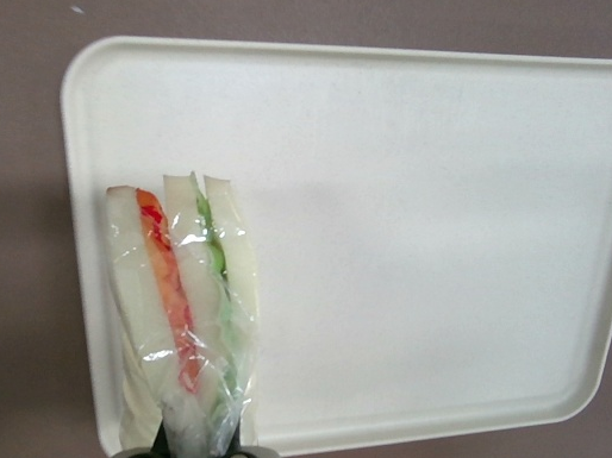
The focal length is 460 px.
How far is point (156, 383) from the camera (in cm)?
13.5
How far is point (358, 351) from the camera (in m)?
0.329
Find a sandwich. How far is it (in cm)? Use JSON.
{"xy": [186, 324], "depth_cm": 14.8}
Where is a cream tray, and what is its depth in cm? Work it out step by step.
Location: (418, 240)
Edges: (352, 48), (352, 447)
Apparent size = 447 - 48 = 399 px
Real size ≈ 27.5 cm
Distance from the camera = focal length * real size / apparent size = 460 * 27.5 / 399 = 31.7 cm
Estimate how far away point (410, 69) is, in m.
0.280
